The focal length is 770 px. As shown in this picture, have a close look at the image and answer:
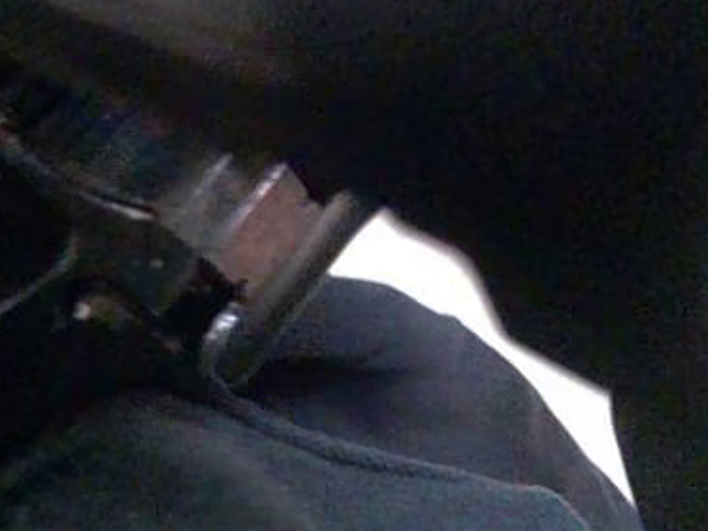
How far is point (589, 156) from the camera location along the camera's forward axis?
0.05 m

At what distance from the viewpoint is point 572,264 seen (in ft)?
0.22

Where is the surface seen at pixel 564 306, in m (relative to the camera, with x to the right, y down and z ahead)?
(0.020, 0.004, 0.074)

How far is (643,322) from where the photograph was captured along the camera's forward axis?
70 mm

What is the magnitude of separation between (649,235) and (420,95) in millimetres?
19

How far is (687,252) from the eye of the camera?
0.06 metres

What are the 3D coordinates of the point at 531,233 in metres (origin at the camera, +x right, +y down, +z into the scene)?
(0.014, -0.003, 0.063)

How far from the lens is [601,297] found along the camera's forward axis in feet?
0.23

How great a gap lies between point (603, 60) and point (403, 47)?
0.01m

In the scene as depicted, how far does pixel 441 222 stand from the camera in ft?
0.21

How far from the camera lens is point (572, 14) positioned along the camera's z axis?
1.74 inches

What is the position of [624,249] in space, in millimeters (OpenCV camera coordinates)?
(20, -1, 57)

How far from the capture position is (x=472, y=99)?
5.0 centimetres

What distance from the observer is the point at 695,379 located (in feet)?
0.25
